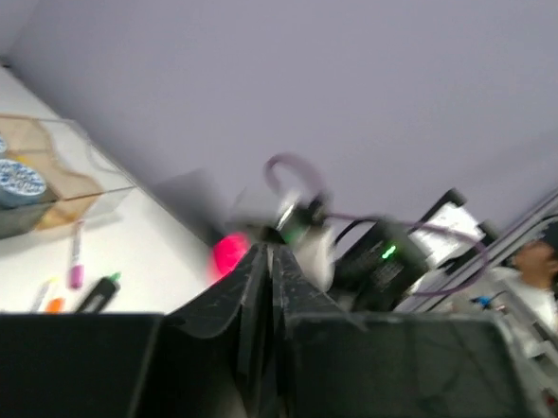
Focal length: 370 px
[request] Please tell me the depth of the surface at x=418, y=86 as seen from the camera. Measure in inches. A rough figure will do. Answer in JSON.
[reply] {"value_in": 28}
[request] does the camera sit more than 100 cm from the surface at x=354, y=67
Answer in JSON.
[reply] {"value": false}
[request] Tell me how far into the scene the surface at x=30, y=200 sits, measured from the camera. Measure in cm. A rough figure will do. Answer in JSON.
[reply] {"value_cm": 42}
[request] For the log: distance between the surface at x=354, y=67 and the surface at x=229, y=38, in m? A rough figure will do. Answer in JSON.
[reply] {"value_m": 0.25}
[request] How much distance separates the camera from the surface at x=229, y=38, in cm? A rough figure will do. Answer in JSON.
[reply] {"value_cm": 72}
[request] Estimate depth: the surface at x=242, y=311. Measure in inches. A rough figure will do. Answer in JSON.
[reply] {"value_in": 3}
